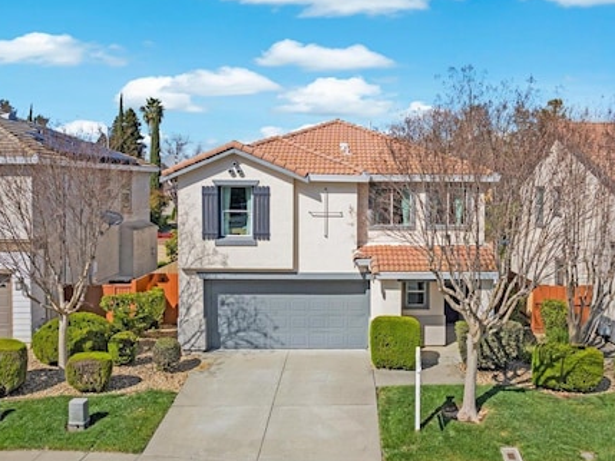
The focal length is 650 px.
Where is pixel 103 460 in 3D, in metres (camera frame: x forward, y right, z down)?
(12.69, -3.77, 4.29)

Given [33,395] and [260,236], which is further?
[260,236]

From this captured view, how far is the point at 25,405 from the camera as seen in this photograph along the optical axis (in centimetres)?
1505

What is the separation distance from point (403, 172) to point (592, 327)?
716 cm

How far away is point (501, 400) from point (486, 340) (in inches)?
80.1

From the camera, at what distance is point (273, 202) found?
1878 centimetres

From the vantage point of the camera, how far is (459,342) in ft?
59.5

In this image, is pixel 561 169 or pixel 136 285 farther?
pixel 136 285

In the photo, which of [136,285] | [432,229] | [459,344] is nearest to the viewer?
[432,229]

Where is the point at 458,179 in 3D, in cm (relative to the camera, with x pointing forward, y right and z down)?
(1432, 338, -114)

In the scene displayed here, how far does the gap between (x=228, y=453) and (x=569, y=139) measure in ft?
36.2

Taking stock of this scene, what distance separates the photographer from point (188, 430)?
14.0 metres

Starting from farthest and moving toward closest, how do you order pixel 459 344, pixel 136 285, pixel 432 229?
pixel 136 285
pixel 459 344
pixel 432 229

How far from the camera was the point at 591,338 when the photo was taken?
59.0 ft

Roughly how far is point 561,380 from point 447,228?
4.73 metres

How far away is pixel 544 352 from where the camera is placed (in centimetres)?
1537

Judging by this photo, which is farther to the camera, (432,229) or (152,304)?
(152,304)

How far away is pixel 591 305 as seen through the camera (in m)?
17.6

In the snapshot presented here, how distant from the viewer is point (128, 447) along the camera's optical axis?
1316 centimetres

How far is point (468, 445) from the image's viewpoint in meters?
12.7

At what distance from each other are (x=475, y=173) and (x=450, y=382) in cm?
544

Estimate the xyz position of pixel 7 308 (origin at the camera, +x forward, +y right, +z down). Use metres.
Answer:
(20.02, -8.75, 2.28)

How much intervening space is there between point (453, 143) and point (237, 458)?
315 inches
